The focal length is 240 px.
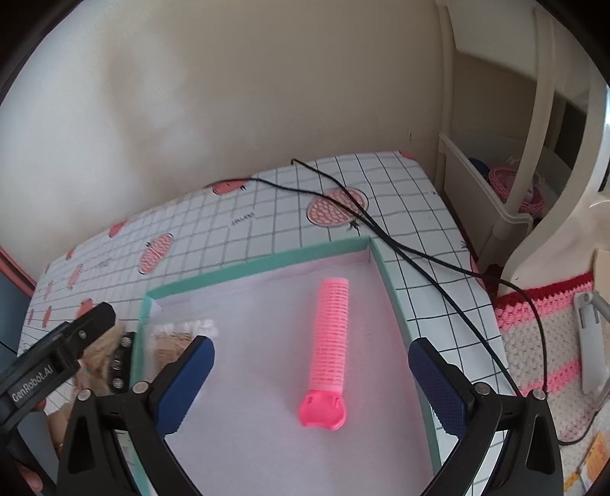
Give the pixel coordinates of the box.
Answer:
[263,263]

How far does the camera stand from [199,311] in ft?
0.67

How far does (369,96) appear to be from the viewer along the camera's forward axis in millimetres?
283

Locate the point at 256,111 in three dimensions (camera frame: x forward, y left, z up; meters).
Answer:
(0.303, 0.084, 0.250)

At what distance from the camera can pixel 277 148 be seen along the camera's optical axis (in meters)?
0.36

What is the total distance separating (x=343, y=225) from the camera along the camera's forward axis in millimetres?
236

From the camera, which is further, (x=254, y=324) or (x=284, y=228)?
(x=284, y=228)

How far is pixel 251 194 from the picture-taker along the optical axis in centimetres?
30.2

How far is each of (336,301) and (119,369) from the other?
21.4 cm

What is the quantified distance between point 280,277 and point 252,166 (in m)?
0.28

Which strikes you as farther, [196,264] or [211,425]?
[196,264]

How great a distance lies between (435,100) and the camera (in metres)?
0.27

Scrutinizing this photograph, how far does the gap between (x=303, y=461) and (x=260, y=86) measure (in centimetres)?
43.9

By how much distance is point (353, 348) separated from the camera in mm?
163

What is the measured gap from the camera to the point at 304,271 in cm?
20.3

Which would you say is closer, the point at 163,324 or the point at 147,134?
the point at 163,324

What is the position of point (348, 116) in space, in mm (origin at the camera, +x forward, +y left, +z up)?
(314, -63, 244)

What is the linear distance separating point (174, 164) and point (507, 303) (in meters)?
0.53
